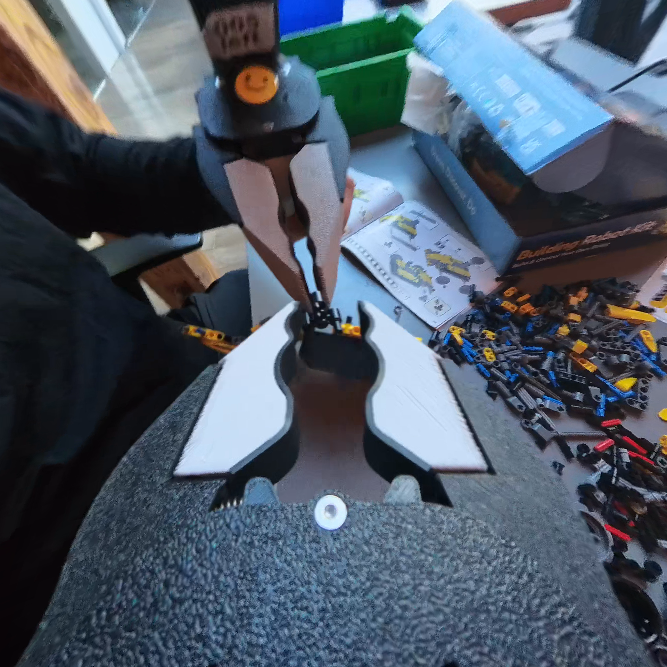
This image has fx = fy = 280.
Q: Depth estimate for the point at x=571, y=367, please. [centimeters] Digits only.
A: 26.3
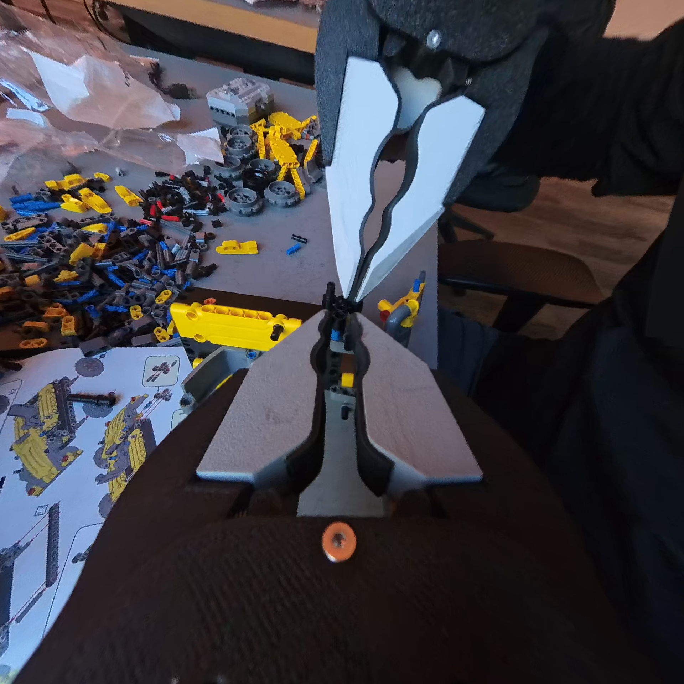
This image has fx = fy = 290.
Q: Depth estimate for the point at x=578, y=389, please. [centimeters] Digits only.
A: 20.8
